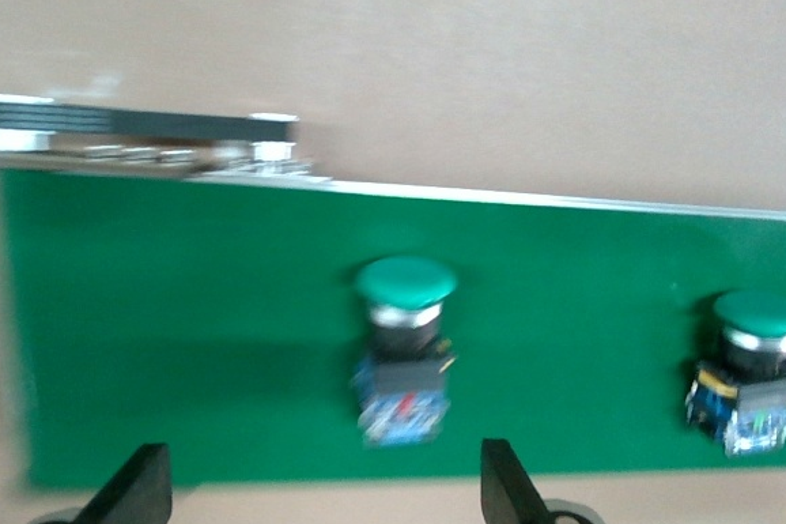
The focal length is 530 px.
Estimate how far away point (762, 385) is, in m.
0.254
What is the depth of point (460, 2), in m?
0.277
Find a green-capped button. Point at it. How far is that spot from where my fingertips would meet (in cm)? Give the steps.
Where the fingertips would meet: at (328, 452), depth ≈ 16.4 cm
Green-capped button: at (404, 282), depth ≈ 22.5 cm
Forward = object depth - fingertip depth = 22.5 - 16.4 = 6.1 cm
Right of the fingertips ≈ 2.8 cm
Down from the fingertips ≈ -5.0 cm
Total distance = √(forward² + right² + down²) = √(6.1² + 2.8² + (-5.0)²) = 8.4 cm
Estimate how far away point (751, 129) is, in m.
0.324
